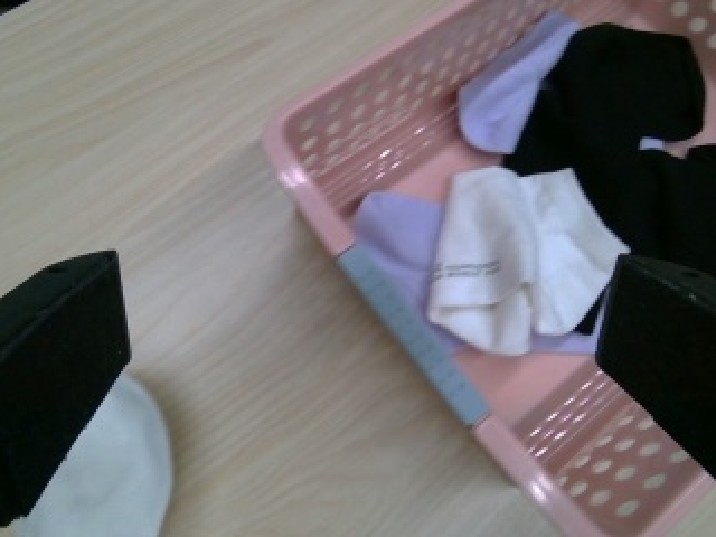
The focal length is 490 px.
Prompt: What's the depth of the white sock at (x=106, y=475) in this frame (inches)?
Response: 9.2 inches.

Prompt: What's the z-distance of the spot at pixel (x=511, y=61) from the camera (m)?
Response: 0.289 meters.

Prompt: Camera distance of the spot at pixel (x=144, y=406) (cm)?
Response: 24.4 centimeters.

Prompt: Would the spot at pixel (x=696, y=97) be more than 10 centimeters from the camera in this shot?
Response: Yes.

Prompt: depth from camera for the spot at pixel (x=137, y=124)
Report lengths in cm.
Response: 28.6 centimeters.

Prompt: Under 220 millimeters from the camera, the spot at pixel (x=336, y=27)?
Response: No.

